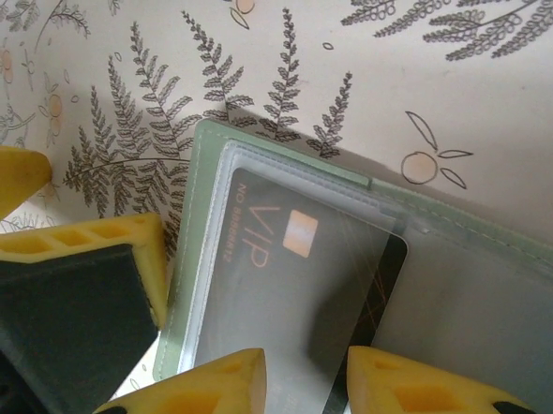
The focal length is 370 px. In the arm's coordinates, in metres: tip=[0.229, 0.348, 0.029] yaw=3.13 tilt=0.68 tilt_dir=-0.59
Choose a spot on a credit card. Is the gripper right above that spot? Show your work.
Credit card: pixel (300, 254)
Spot straight below the gripper: (330, 347)
Gap right in the picture ≈ -0.009 m
Gap up in the picture ≈ 0.027 m
Picture right, in the arm's axes = (cos(yaw), sin(yaw)) = (cos(3.13), sin(3.13)) = (-1.000, 0.012)
Picture up, in the arm's axes = (-sin(yaw), cos(yaw)) = (-0.012, -1.000)
Move = gap right * picture right + gap up * picture up = -0.009 * (-1.000, 0.012) + 0.027 * (-0.012, -1.000) = (0.009, -0.027) m
Goal = tip + move = (0.229, 0.348) + (0.009, -0.027) = (0.238, 0.321) m
Distance to move = sqrt(0.009^2 + (-0.027)^2) = 0.028 m
Lined up (within 0.02 m)? 0.028 >= 0.02, so no
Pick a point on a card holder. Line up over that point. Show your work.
Card holder: pixel (487, 310)
Spot straight below the gripper: (330, 347)
Gap right in the picture ≈ 0.040 m
Gap up in the picture ≈ 0.017 m
Picture right, in the arm's axes = (cos(yaw), sin(yaw)) = (cos(3.13), sin(3.13)) = (-1.000, 0.012)
Picture up, in the arm's axes = (-sin(yaw), cos(yaw)) = (-0.012, -1.000)
Move = gap right * picture right + gap up * picture up = 0.040 * (-1.000, 0.012) + 0.017 * (-0.012, -1.000) = (-0.040, -0.017) m
Goal = tip + move = (0.229, 0.348) + (-0.040, -0.017) = (0.189, 0.331) m
Distance to move = sqrt((-0.040)^2 + (-0.017)^2) = 0.043 m
Already lined up (within 0.02 m)? 0.043 >= 0.02, so no
